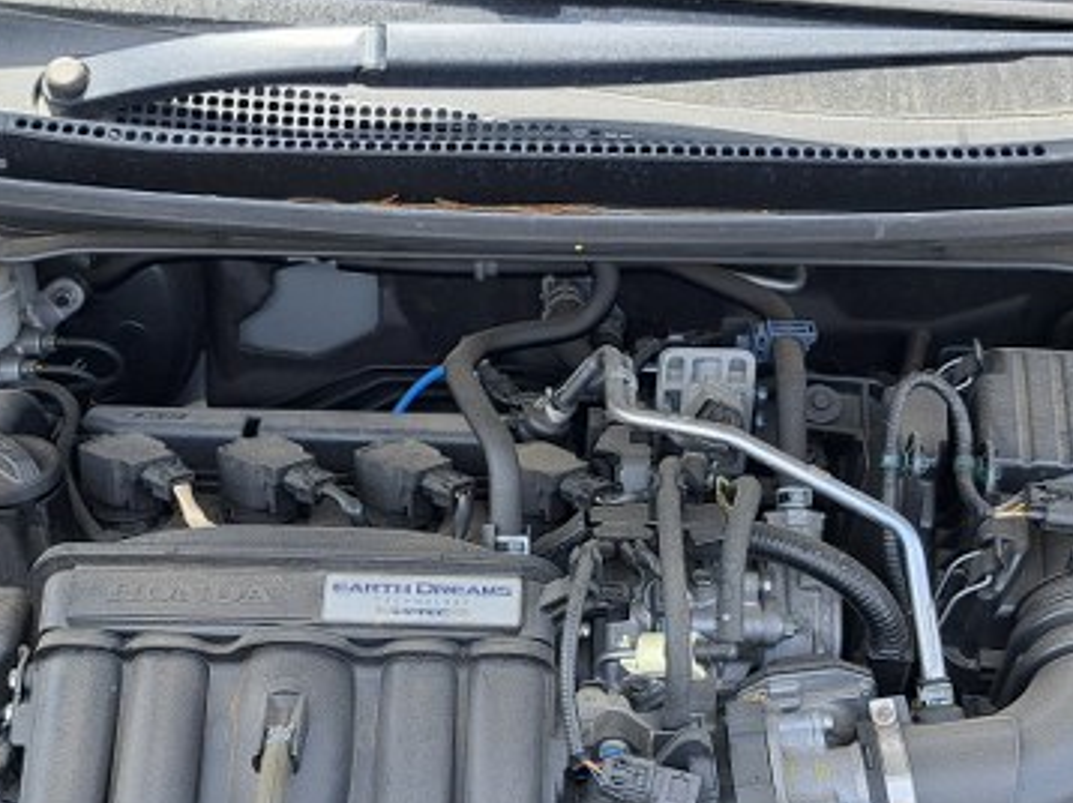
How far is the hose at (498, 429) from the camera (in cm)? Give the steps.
Opposite edges: (603, 264), (494, 542)
Actual size ≈ 17.4 cm
Size in the image = √((603 - 494)² + (542 - 264)²) = 299 px
Focal length ≈ 1660 px
Depth = focal length · actual size / size in the image = 1660 · 17.4 / 299 = 96.6 cm
